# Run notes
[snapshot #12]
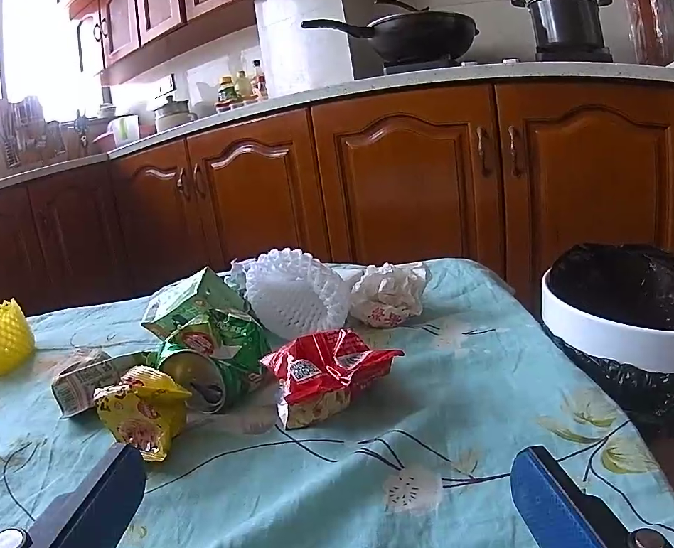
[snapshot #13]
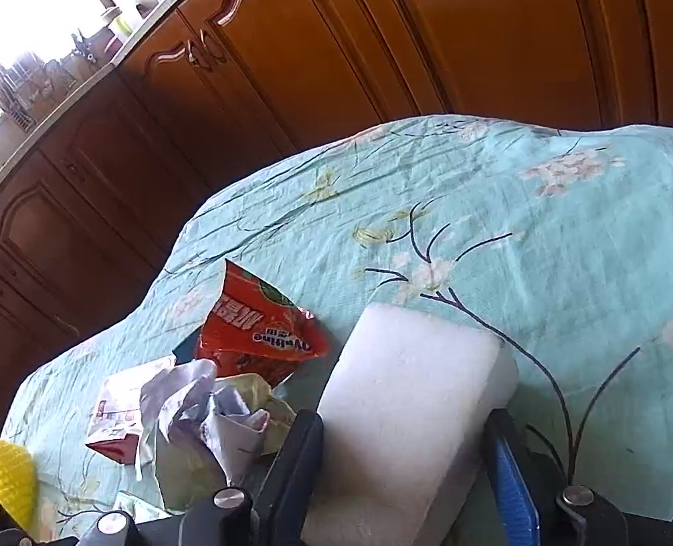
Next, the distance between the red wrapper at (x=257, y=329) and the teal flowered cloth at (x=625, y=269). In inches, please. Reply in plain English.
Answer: My estimate is 5.8 inches.
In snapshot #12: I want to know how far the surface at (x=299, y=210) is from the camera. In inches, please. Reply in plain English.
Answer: 45.0 inches.
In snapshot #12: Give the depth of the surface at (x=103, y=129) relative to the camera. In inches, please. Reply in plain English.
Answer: Around 69.3 inches.
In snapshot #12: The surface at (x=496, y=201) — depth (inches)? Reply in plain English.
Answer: Around 35.5 inches.
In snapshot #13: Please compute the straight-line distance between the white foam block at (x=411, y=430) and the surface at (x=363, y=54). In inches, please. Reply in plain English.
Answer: roughly 29.8 inches
